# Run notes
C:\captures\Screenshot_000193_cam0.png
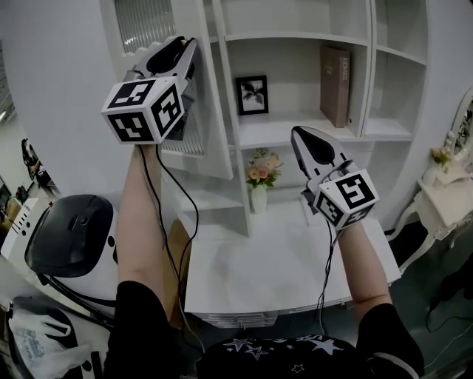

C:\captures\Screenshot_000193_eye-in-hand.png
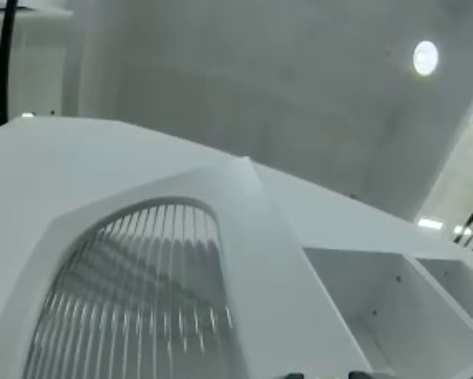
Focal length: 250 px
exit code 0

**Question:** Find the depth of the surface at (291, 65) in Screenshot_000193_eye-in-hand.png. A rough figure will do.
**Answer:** It's 14 ft away.

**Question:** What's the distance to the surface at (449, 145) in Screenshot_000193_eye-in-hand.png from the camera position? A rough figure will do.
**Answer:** Around 14 ft.

